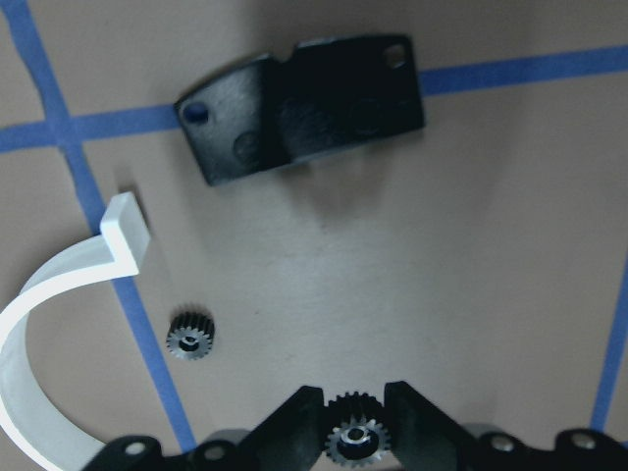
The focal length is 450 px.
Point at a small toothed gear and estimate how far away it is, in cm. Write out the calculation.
Position in the image: (190, 334)
Opposite edges: (187, 359), (193, 313)
Size in the image = sqrt((193 - 187)^2 + (359 - 313)^2) = 46 px
Actual size: about 2.2 cm
Distance = focal length * actual size / size in the image = 450 * 2.2 / 46 = 21.5 cm
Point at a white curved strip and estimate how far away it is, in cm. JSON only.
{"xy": [55, 444], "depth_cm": 23.6}
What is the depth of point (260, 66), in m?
0.159
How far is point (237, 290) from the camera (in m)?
0.215
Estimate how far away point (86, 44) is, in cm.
16.2
